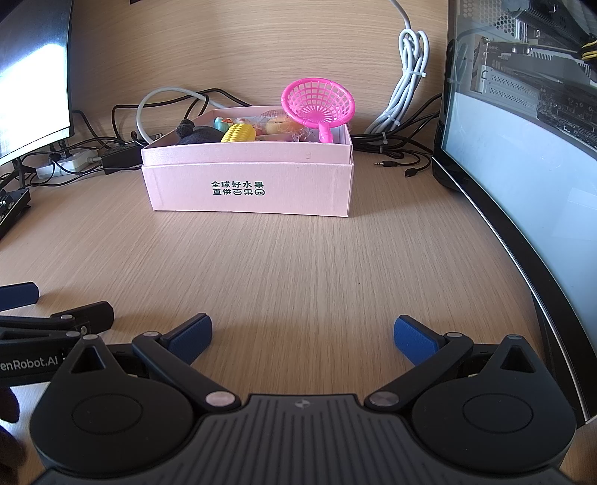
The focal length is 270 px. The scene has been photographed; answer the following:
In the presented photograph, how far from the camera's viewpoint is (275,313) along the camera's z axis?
17.5cm

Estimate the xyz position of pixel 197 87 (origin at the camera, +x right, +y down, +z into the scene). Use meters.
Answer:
(-0.198, -0.324, 0.422)

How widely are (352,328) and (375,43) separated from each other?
17.41 inches

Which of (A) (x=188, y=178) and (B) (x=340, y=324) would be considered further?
(A) (x=188, y=178)

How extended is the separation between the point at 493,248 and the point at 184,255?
0.917 feet

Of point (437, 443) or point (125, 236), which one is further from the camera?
point (125, 236)

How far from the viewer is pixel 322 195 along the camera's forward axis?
248 millimetres

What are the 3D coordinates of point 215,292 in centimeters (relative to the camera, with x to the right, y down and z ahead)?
(-6.2, 1.9, 18.9)

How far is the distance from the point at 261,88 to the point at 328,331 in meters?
0.432

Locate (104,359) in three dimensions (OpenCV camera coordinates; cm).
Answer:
(-5.8, 2.7, 6.4)

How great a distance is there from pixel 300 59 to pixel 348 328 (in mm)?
435

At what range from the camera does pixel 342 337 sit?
6.33 inches

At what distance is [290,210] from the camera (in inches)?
10.35

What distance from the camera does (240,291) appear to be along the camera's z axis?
19.0 cm

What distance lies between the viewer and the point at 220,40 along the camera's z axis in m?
0.365

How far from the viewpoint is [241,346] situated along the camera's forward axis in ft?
0.505

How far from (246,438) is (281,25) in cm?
52.0

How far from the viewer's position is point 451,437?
0.145 ft

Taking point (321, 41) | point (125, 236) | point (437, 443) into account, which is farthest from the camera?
point (321, 41)

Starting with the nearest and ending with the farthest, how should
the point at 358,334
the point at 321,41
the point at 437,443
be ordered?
the point at 437,443 → the point at 358,334 → the point at 321,41

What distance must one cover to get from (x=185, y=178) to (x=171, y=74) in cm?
33.9

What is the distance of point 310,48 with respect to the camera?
14.49 inches

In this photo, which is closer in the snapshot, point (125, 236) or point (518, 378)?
point (518, 378)
